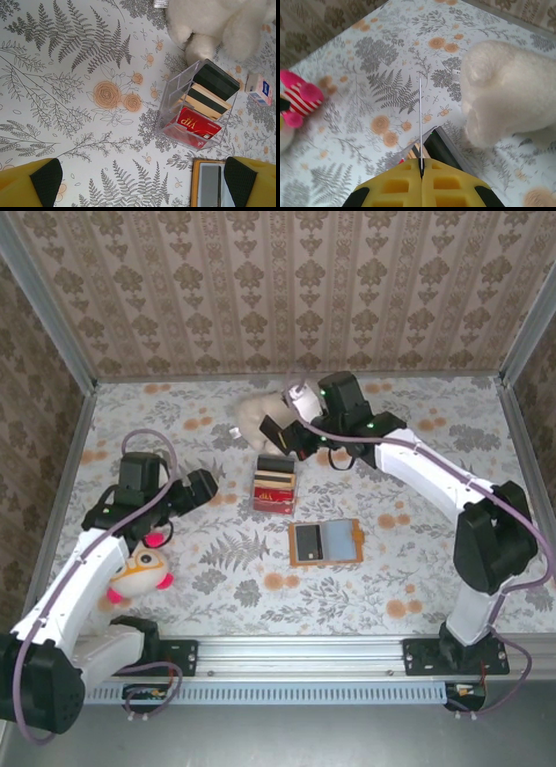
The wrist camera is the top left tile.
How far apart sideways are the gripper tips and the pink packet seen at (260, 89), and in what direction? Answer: Something like 28.3 cm right.
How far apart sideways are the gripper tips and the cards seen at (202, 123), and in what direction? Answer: Something like 9.9 cm right.
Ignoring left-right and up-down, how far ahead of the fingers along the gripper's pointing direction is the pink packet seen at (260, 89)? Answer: About 30.1 cm.
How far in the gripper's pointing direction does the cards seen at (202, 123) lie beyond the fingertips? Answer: It's 15.8 cm.
